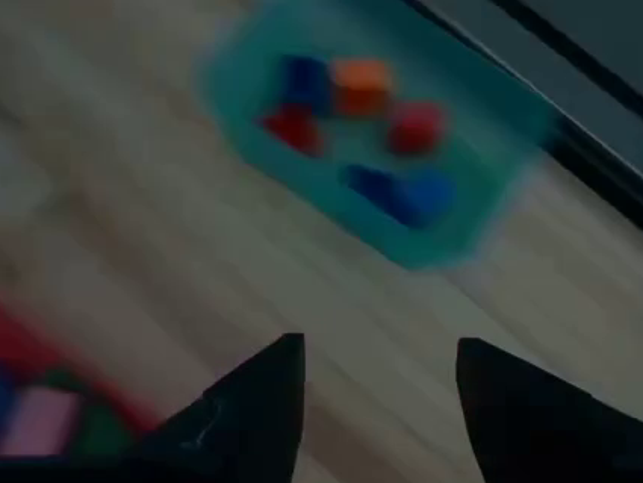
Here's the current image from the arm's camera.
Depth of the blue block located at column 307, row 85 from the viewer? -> 32.5 cm
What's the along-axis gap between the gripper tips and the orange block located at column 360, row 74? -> 25.2 cm
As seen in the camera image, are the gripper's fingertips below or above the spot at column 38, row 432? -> Above
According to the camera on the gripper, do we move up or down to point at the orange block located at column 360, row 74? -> Up
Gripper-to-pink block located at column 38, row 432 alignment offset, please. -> 16.5 cm left, 10.8 cm down
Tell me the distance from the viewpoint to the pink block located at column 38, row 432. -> 24.7 cm
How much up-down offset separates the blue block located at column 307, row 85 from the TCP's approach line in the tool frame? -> 5.6 cm up
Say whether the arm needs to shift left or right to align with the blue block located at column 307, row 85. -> Left
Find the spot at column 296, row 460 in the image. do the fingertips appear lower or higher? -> Higher
